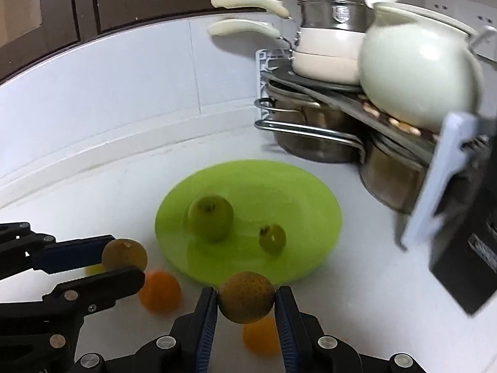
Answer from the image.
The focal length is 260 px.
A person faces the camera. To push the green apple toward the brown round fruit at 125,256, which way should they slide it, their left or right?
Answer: right
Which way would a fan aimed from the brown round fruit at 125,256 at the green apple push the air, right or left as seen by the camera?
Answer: right
